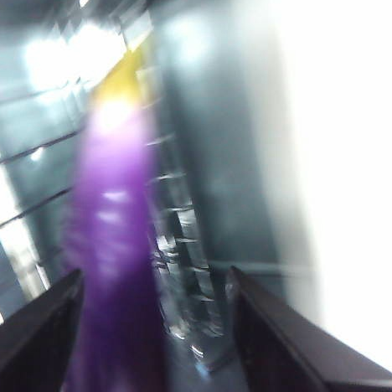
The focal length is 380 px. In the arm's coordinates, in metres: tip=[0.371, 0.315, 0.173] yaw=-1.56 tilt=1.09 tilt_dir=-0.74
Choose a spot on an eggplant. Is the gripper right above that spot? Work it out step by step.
Eggplant: pixel (114, 267)
Going straight down, the gripper lands at: (89, 284)
Gap right in the image ≈ 0.006 m
Gap up in the image ≈ 0.007 m
Image right, in the arm's axes = (cos(yaw), sin(yaw)) = (cos(-1.56), sin(-1.56)) = (0.011, -1.000)
Image up, in the arm's axes = (-sin(yaw), cos(yaw)) = (1.000, 0.011)
Move = gap right × image right + gap up × image up = 0.006 × (0.011, -1.000) + 0.007 × (1.000, 0.011) = (0.007, -0.006) m
New position = tip + move = (0.371, 0.315) + (0.007, -0.006) = (0.378, 0.309) m
Length of the move = √(0.007² + (-0.006)²) = 0.009 m
Lined up (within 0.02 m)? 0.009 < 0.02, so yes
